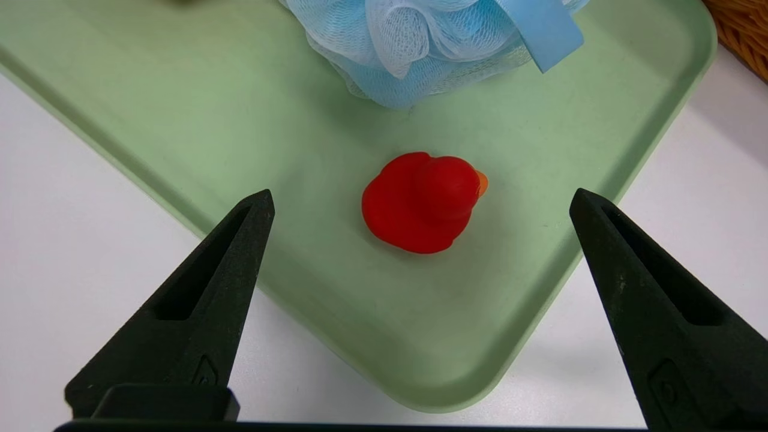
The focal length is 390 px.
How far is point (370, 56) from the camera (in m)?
0.14
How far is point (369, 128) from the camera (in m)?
0.20
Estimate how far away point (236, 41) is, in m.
0.20
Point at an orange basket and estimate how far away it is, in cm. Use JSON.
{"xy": [750, 21], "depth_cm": 20.4}
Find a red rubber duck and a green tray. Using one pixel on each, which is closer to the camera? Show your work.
Red rubber duck: at (425, 191), depth ≈ 15.8 cm
Green tray: at (190, 86), depth ≈ 19.5 cm
Comparison: 15.8 < 19.5
Closer: red rubber duck
